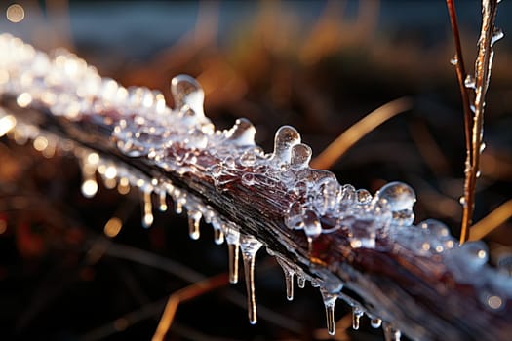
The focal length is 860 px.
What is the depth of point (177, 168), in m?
0.126
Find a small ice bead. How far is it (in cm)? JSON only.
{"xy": [187, 94], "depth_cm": 13.9}
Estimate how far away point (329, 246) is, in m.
0.106
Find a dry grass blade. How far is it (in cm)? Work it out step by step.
Location: (360, 132)
Endpoints: (312, 167), (408, 97)
Size in pixels = √((408 − 312)² + (167 − 97)²) = 119 px
Actual size ≈ 2.8 cm
Depth = focal length × actual size ÷ size in pixels = 860 × 2.8 ÷ 119 = 20.2 cm
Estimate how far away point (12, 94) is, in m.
0.175
